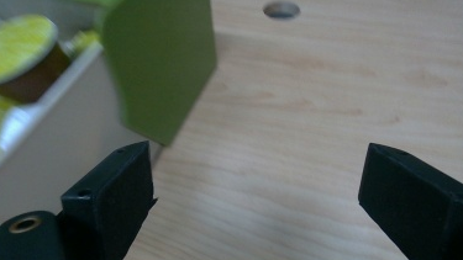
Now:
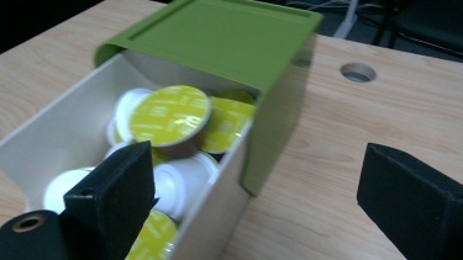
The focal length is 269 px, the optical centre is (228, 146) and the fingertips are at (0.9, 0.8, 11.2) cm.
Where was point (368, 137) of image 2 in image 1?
[289, 72]
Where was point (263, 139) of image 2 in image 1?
[144, 73]
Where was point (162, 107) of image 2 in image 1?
out of view
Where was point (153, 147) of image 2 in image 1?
out of view
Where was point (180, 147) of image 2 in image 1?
[29, 86]
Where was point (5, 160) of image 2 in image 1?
out of view
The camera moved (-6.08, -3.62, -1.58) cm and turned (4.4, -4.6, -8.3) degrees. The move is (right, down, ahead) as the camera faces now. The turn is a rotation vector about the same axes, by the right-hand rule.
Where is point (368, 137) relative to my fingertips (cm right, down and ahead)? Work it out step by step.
Same point in image 1: (289, 72)
Lens distortion: small
Without the rotation = (289, 72) rotated by (-4.4, 4.6, 8.3) degrees = (320, 103)
Shift in x = 320 - 368 = -48 px
Pixels from centre = 320 - 228 = 92 px
Depth = (focal length * move right - pixels from centre * move ahead) / shift = (269 * (-6.08) - 92 * (-1.58)) / (-48) = (-1635.52 - (-145.36)) / (-48) = -1490.16 / (-48) = 31.0 cm
Right of the camera: about 16.3 cm
Down from the camera: about -1.0 cm
Offset = (right, down, depth) - fingertips = (16.3, -1.0, 31.0) - (0.9, 0.8, 11.2) = (15.4, -1.8, 19.8) cm
Between the fingers? no
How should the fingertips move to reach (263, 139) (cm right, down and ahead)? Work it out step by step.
Same point in image 1: (144, 73)
Lens distortion: small
Without the rotation = (144, 73) rotated by (-4.4, 4.6, 8.3) degrees = (178, 87)
Shift in x = 178 - 263 = -85 px
Pixels from centre = 178 - 228 = -50 px
Depth = (focal length * move right - pixels from centre * move ahead) / shift = (269 * (-6.08) - (-50) * (-1.58)) / (-85) = (-1635.52 - 79) / (-85) = -1714.52 / (-85) = 20.2 cm
Right of the camera = (x - centre x) * depth / focal length = (263 - 228) * 20.2 / 269 = 2.6 cm
Down from the camera = (y - centre y) * depth / focal length = (139 - 146) * 20.2 / 269 = -0.5 cm
Offset = (right, down, depth) - fingertips = (2.6, -0.5, 20.2) - (0.9, 0.8, 11.2) = (1.7, -1.3, 9.0) cm
Between the fingers? no
